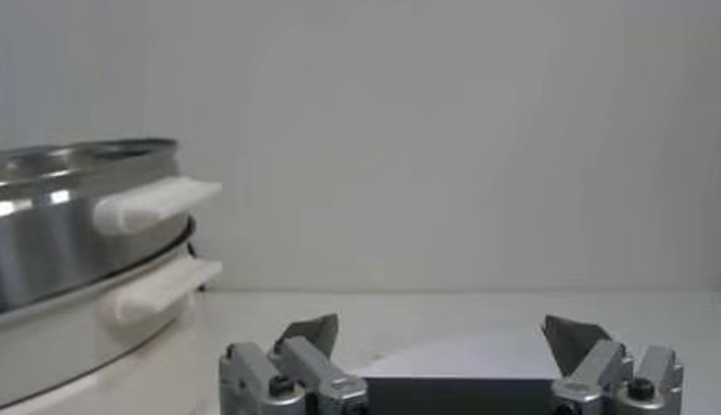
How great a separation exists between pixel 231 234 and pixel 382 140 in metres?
0.23

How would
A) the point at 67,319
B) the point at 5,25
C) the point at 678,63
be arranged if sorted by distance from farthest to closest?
the point at 5,25
the point at 678,63
the point at 67,319

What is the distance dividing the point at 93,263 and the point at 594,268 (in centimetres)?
48.5

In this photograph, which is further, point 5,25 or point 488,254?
point 5,25

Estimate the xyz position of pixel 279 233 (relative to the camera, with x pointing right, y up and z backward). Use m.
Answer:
(-0.098, -0.031, -0.686)

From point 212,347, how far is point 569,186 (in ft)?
1.34

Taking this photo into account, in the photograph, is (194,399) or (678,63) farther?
(678,63)

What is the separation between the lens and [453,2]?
55.4 cm

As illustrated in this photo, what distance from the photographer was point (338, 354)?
0.53m

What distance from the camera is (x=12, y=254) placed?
32.3 centimetres

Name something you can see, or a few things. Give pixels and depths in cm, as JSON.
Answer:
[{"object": "steamer", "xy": [14, 221], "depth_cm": 32.3}]

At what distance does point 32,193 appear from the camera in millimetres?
329

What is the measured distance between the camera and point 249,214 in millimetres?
692

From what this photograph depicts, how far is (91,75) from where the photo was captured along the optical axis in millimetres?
719

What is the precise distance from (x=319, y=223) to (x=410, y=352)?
25.8 centimetres

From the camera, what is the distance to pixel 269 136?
0.66 m

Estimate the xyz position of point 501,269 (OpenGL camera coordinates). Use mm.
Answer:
(163, -72, -615)

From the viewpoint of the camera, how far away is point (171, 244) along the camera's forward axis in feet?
1.37
